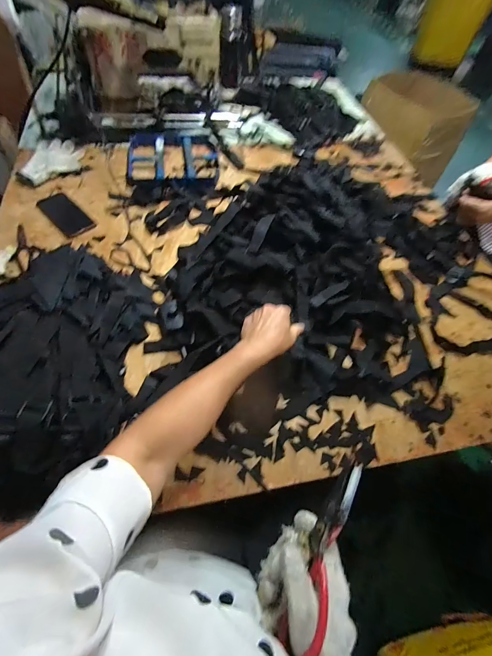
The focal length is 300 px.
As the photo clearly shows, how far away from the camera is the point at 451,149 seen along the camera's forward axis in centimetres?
182.7

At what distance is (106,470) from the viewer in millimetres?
279

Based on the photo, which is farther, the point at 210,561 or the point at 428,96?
the point at 428,96

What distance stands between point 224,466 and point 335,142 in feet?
3.687

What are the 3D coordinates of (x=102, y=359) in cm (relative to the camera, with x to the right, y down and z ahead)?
(-23.9, 5.3, 50.7)

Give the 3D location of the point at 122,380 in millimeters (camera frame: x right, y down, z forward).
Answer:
(-225, 96, 552)

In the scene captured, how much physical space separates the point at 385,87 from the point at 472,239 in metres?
1.580

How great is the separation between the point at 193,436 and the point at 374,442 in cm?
34.9

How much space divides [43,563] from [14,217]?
32.66 inches

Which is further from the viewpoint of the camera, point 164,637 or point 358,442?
point 358,442

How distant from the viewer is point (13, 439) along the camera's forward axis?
1.251 feet

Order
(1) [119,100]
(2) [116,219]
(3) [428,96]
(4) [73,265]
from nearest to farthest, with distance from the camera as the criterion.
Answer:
(4) [73,265], (2) [116,219], (1) [119,100], (3) [428,96]

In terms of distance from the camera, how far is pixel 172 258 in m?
0.727

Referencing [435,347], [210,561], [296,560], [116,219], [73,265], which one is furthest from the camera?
[116,219]

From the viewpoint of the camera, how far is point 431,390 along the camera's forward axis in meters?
0.585

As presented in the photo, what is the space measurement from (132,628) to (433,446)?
53.5 centimetres

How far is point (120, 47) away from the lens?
0.942 metres

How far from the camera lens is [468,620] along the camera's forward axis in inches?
35.87

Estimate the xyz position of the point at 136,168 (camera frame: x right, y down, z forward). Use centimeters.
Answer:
(-32.1, -46.7, 89.0)

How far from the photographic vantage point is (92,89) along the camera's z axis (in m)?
1.027

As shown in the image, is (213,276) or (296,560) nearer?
(296,560)

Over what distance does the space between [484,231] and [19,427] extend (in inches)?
46.98

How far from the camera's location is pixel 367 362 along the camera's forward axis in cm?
58.2
